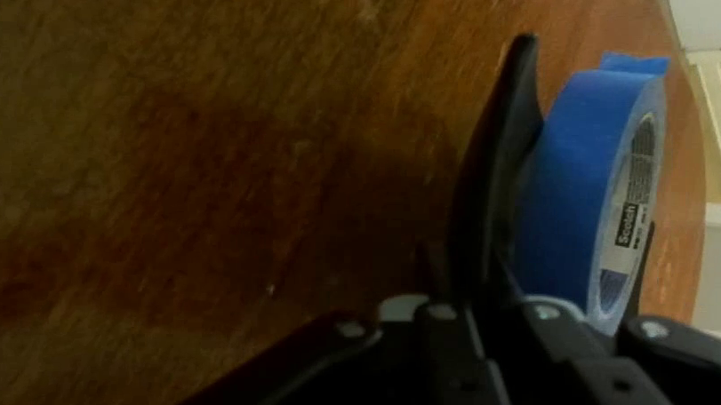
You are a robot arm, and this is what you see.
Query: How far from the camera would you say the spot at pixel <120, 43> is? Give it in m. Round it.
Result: It's roughly 0.17 meters from the lens.
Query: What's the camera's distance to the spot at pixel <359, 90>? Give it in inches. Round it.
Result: It's about 9 inches away.
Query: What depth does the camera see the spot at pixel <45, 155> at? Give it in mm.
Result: Roughly 155 millimeters from the viewpoint.
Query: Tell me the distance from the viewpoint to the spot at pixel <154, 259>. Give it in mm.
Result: 178 millimeters.
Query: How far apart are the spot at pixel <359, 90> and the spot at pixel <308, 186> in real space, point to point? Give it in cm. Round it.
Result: It's about 4 centimeters.
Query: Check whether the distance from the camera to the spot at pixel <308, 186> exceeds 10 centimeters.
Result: yes
